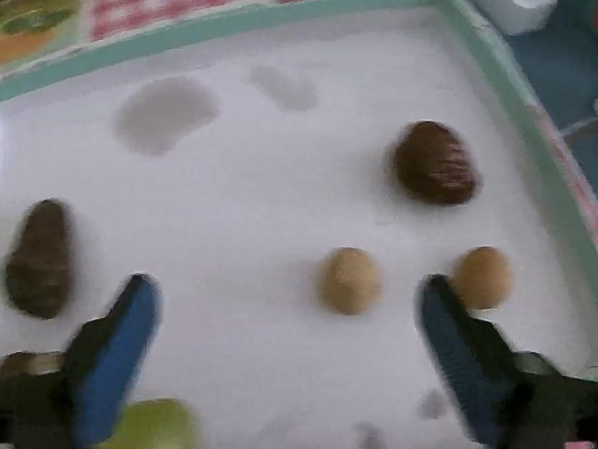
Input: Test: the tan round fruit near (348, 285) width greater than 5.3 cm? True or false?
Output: False.
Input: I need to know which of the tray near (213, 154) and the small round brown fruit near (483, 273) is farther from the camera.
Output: The tray.
